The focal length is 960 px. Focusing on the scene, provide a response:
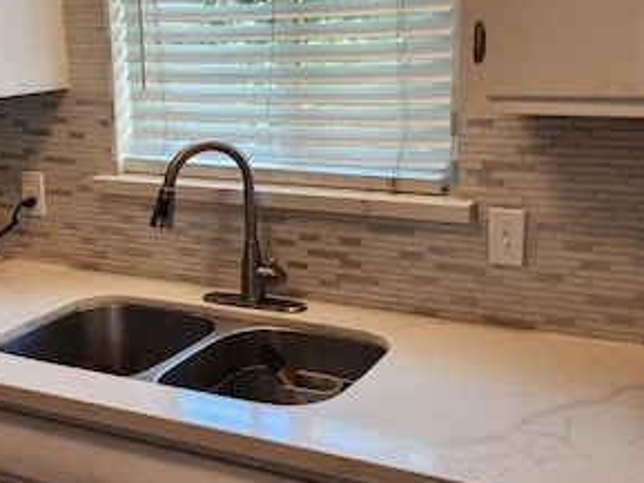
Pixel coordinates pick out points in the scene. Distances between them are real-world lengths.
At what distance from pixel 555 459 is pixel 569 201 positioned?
61 centimetres

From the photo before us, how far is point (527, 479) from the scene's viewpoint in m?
1.34

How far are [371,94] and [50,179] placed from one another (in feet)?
2.90

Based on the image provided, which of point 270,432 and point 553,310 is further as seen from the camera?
point 553,310

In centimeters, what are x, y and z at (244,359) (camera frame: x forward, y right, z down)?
(201, -16, 25)

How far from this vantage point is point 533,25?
1.53 m

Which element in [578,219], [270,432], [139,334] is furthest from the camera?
[139,334]

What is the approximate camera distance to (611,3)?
1463mm

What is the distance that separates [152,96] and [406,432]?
3.78 ft

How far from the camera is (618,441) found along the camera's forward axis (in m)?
1.45

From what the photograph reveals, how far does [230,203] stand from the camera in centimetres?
217

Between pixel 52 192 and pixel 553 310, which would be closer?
pixel 553 310

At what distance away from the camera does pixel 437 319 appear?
200cm

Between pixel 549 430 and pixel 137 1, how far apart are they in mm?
1374

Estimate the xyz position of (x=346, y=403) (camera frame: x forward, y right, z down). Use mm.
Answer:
(1591, 39, 267)

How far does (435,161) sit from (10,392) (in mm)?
955

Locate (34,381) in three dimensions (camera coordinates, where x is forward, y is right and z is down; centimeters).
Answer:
(168, -51, 25)

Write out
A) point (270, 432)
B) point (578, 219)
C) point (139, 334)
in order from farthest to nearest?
point (139, 334) > point (578, 219) > point (270, 432)

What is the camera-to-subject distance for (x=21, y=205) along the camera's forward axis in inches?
96.4

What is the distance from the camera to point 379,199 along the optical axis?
2.00 meters

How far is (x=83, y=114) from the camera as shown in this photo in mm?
2328

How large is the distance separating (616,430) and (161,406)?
2.35 feet
